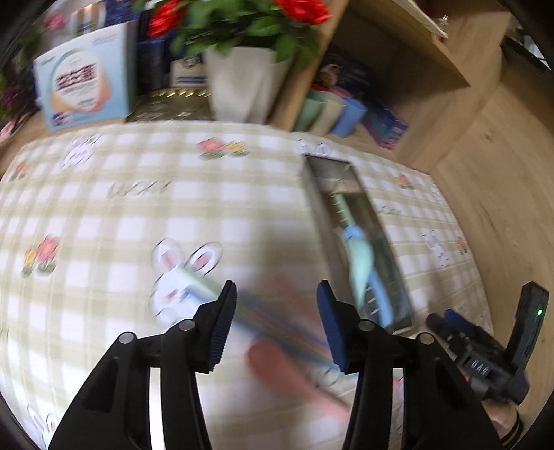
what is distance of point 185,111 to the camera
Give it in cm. Somewhere near 40.8 centimetres.
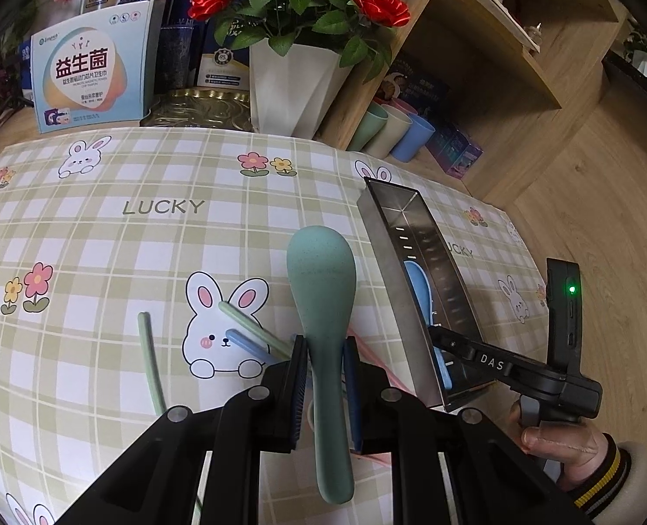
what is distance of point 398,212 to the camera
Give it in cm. Somewhere near 38.6 centimetres.
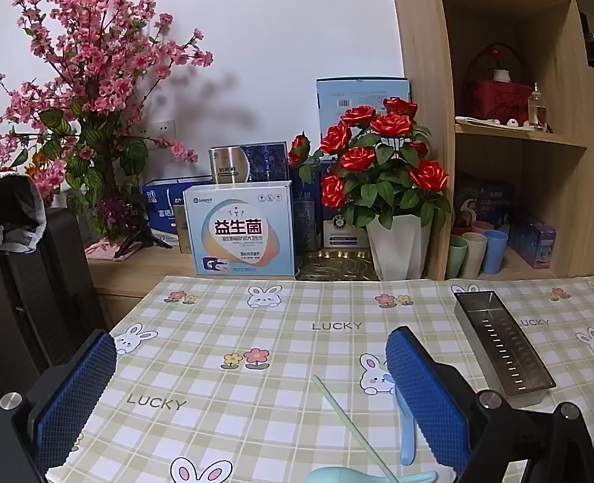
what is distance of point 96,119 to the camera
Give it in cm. Somewhere near 83.7 centimetres.
